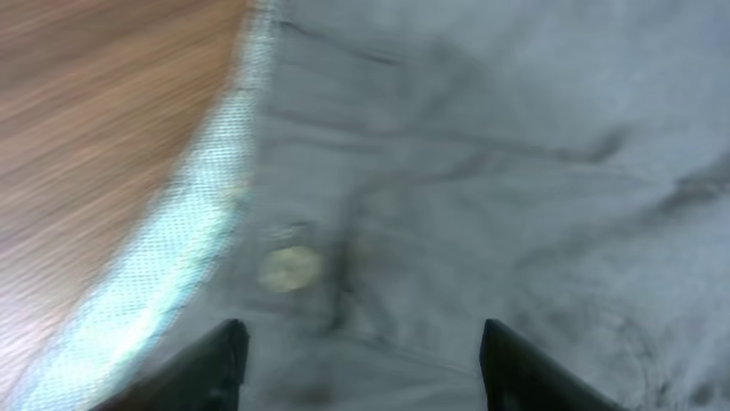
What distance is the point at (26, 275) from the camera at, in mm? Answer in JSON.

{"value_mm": 114}

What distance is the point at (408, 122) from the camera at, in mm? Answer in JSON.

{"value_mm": 156}

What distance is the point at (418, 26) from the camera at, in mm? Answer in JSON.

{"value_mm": 160}

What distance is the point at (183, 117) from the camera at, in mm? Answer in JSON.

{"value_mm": 130}

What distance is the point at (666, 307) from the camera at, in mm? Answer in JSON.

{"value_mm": 198}

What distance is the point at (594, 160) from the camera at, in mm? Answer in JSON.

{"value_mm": 188}

